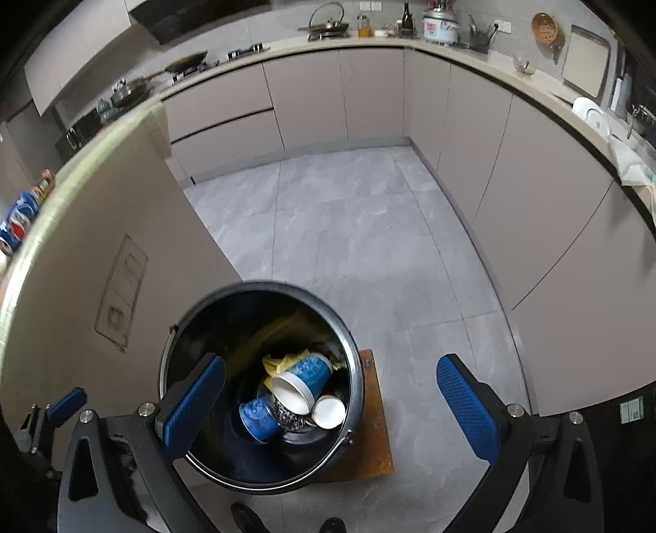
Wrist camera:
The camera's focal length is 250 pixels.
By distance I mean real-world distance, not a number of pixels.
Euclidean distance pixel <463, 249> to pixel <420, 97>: 91 cm
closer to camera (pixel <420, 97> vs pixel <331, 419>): Pixel <331, 419>
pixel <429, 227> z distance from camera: 117 cm
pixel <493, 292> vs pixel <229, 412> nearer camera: Pixel <229, 412>
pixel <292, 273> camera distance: 112 cm
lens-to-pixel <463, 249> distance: 108 cm
